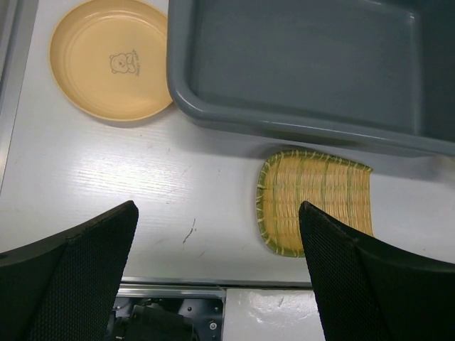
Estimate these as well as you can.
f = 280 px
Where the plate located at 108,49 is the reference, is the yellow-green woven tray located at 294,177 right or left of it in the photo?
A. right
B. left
A
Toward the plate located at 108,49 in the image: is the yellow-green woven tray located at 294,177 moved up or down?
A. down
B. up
B
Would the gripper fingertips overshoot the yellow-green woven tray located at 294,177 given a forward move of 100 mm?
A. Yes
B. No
B
